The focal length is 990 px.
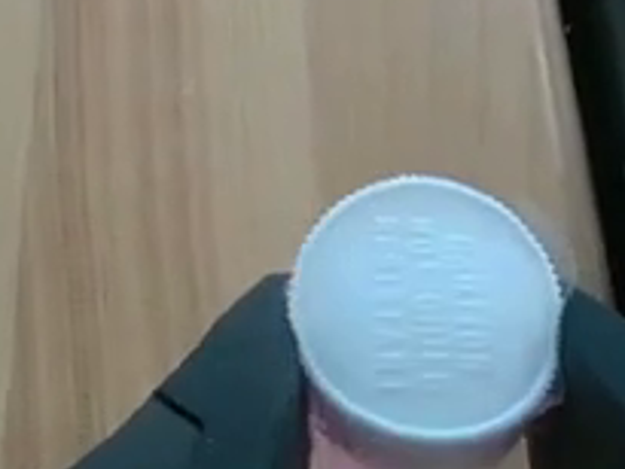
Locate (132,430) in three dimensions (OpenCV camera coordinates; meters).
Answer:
(-0.013, 0.014, 0.073)

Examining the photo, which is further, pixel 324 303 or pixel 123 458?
pixel 324 303

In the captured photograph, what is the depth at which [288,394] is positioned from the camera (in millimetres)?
79

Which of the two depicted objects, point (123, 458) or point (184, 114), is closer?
point (123, 458)

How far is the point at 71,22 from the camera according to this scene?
17.1 cm

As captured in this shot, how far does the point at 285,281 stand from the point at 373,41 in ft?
0.292

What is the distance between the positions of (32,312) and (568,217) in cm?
9.2

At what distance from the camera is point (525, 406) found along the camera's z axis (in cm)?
9.1

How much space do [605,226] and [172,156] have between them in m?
0.078

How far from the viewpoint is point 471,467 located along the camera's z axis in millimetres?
93

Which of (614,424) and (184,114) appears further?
(184,114)

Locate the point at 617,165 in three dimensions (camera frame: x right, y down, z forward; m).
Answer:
(0.056, -0.013, 0.180)

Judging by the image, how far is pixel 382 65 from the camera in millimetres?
180

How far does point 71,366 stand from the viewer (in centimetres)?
14.9

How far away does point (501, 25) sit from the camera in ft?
0.618

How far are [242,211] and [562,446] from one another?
85 mm

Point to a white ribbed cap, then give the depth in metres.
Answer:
(422, 318), 0.093 metres

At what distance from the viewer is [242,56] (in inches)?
6.89
